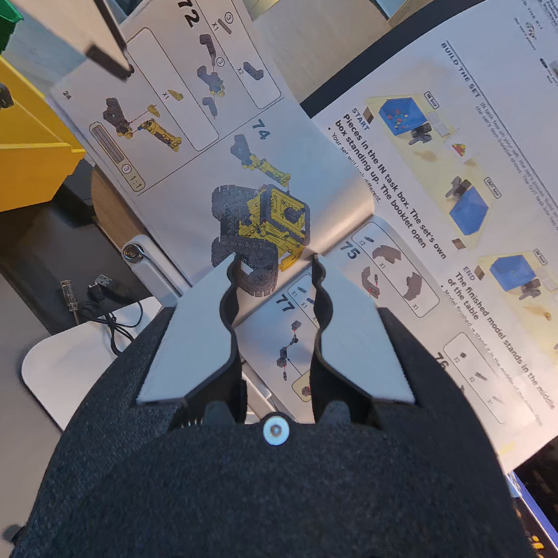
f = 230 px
please estimate depth for pixel [227, 92]
approximately 14.6cm
Measure pixel [441, 376] to pixel [3, 434], straight line.
approximately 27.9cm
What is the distance between pixel [329, 105] and pixel [227, 92], measured point to point?
approximately 6.7cm
Depth of pixel [441, 376] from the viewer?
approximately 6.7cm
